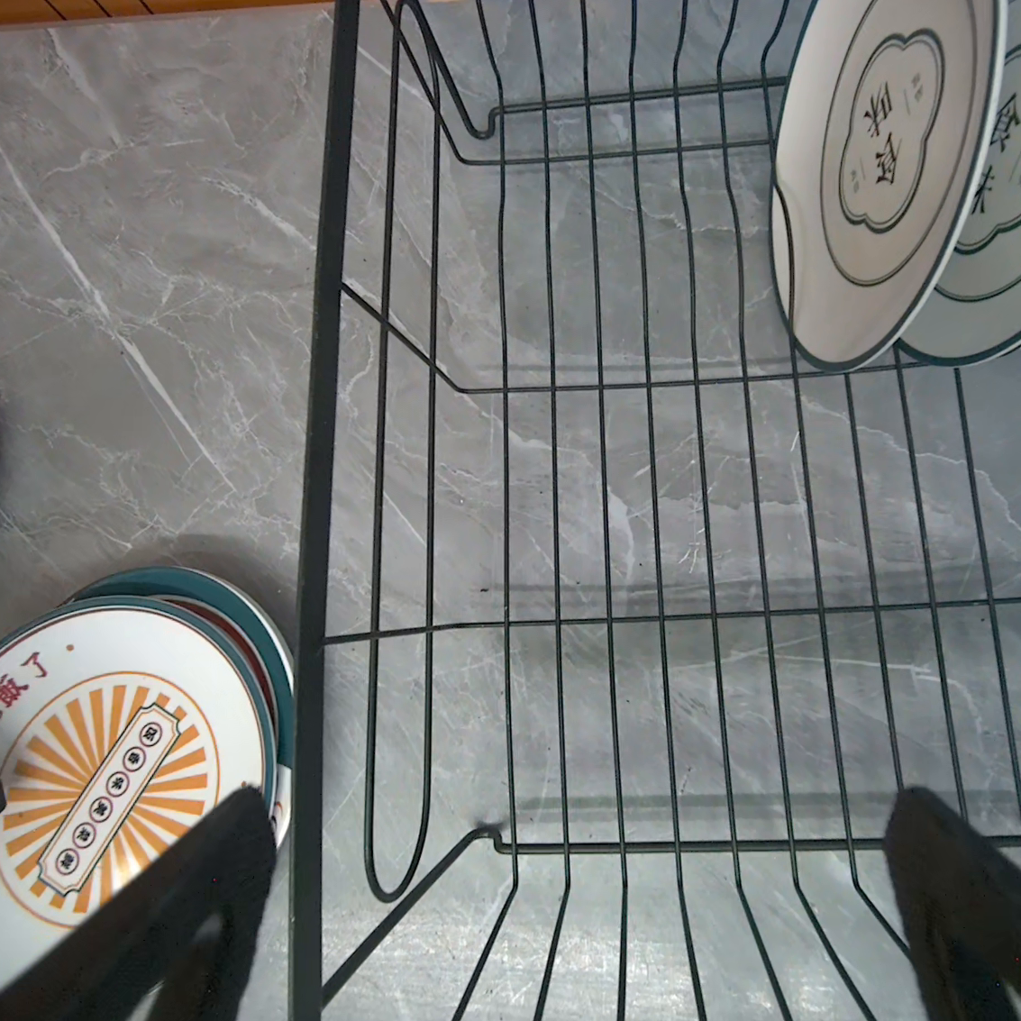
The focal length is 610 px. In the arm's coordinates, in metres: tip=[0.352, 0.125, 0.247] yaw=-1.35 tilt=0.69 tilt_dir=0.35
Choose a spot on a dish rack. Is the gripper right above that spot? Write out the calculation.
Dish rack: at (701, 589)
Spot straight below the gripper: (629, 677)
Offset right in the image: about 0.040 m
Offset up in the image: about 0.042 m
Image right, in the arm's axes = (cos(yaw), sin(yaw)) = (cos(-1.35), sin(-1.35)) = (0.219, -0.976)
Image up, in the arm's axes = (-sin(yaw), cos(yaw)) = (0.976, 0.219)
Move = offset right * image right + offset up * image up = 0.040 * (0.219, -0.976) + 0.042 * (0.976, 0.219) = (0.050, -0.030) m
Goal = tip + move = (0.352, 0.125) + (0.050, -0.030) = (0.402, 0.095) m
Length of the move = sqrt(0.050^2 + (-0.030)^2) = 0.058 m
Lined up (within 0.02 m)? 0.058 >= 0.02, so no
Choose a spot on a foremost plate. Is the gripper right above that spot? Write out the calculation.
Foremost plate: at (893, 78)
Spot straight below the gripper: (629, 677)
Offset right in the image: about 0.121 m
Offset up in the image: about 0.236 m
Image right, in the arm's axes = (cos(yaw), sin(yaw)) = (cos(-1.35), sin(-1.35)) = (0.219, -0.976)
Image up, in the arm's axes = (-sin(yaw), cos(yaw)) = (0.976, 0.219)
Move = offset right * image right + offset up * image up = 0.121 * (0.219, -0.976) + 0.236 * (0.976, 0.219) = (0.257, -0.066) m
Goal = tip + move = (0.352, 0.125) + (0.257, -0.066) = (0.609, 0.059) m
Length of the move = sqrt(0.257^2 + (-0.066)^2) = 0.265 m
Lined up (within 0.02 m)? 0.265 >= 0.02, so no
